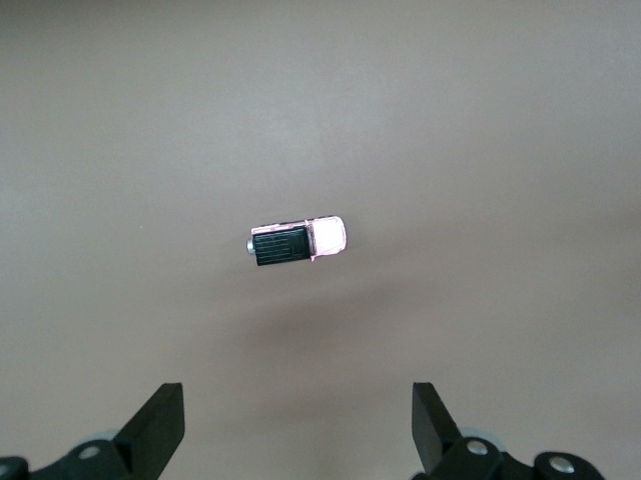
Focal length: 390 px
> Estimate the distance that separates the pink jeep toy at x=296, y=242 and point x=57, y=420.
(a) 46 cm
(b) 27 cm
a
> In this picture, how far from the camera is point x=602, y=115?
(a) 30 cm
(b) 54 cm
b
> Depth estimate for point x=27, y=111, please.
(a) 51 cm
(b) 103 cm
a
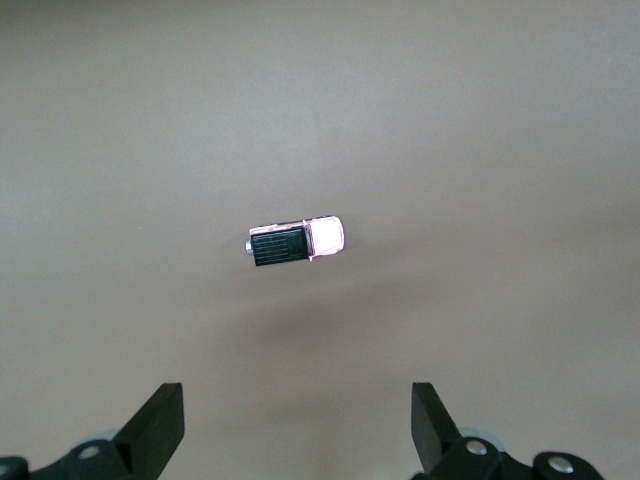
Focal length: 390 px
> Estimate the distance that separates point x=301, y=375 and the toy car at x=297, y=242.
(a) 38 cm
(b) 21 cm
b
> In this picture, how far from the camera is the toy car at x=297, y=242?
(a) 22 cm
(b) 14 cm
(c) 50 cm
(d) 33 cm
c
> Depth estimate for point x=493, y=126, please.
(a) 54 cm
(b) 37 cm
a
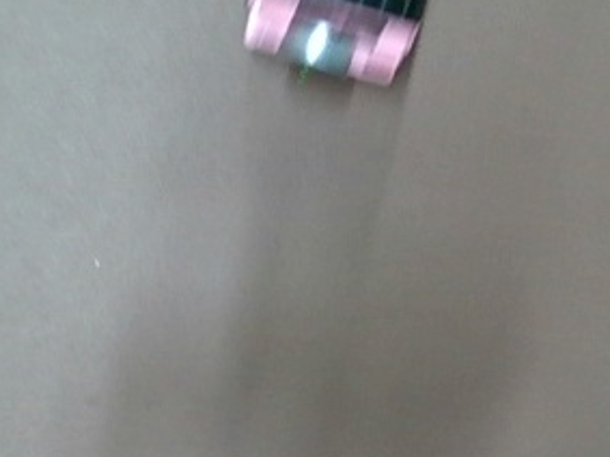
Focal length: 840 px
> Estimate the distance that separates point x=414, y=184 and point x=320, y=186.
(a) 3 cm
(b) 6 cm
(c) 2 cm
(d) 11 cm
a
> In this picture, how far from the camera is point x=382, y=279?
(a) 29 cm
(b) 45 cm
a
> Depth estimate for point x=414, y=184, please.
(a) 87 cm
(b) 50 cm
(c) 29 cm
c
